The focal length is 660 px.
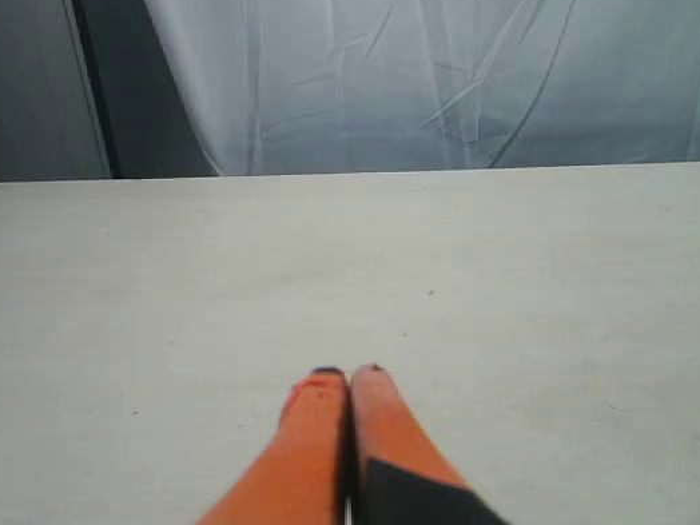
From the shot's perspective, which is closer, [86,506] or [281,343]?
[86,506]

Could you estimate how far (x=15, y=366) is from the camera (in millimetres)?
430

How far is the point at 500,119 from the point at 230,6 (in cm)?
32.6

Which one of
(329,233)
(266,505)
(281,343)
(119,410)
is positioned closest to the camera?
(266,505)

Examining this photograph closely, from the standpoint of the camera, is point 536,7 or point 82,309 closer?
point 82,309

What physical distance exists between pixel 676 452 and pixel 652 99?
50.5 centimetres

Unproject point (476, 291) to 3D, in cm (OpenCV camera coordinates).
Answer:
(9.4, 2.2, 49.0)

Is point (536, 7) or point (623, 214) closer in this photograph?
point (623, 214)

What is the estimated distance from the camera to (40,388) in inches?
16.19

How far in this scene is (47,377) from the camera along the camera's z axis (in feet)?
1.377

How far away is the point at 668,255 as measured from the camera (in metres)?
0.529

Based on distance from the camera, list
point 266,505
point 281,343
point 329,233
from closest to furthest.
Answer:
point 266,505 < point 281,343 < point 329,233

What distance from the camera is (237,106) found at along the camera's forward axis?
28.95 inches

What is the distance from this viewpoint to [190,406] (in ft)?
1.289

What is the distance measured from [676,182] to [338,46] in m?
0.373

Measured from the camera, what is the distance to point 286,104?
0.742m

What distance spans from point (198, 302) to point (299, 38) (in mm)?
356

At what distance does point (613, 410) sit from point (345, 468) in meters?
0.323

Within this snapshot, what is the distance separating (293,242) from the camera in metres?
0.563

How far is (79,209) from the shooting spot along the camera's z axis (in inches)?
24.84

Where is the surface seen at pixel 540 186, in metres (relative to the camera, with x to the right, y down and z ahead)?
(0.188, -0.075, 0.650)

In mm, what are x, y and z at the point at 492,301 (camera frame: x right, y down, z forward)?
(103, 28, 479)

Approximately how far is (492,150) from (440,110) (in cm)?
8.2
